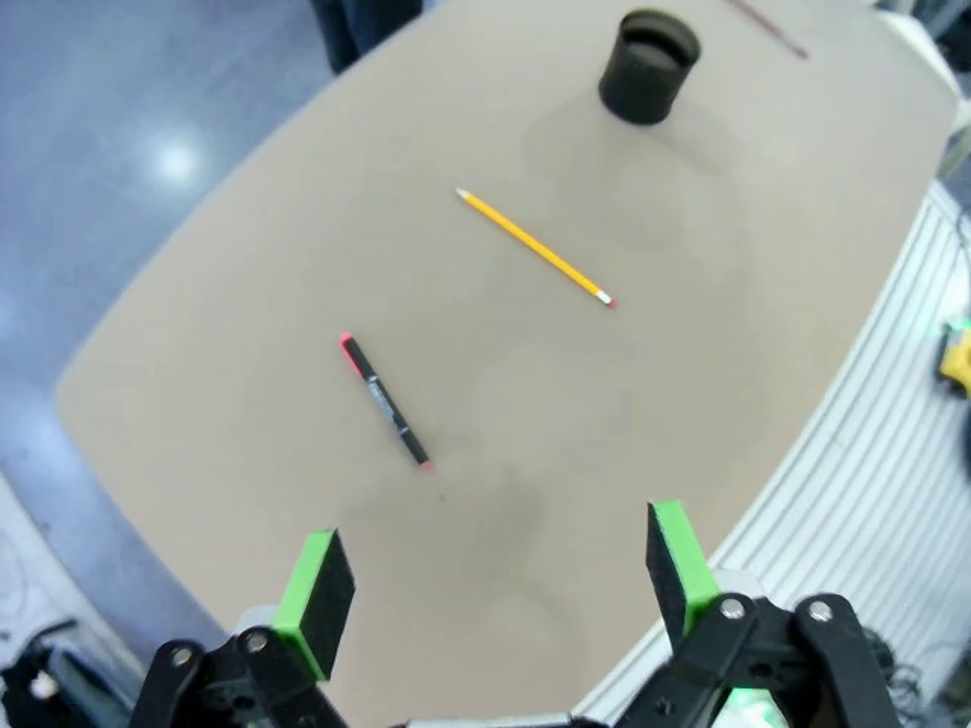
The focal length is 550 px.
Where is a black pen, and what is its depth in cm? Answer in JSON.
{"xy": [349, 345], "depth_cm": 47.2}
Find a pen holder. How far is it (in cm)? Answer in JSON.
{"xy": [656, 53], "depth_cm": 46.8}
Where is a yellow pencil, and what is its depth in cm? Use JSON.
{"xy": [466, 196], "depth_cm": 50.0}
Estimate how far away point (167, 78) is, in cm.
154.8
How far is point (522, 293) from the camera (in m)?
0.492
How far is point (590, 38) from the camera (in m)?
0.539
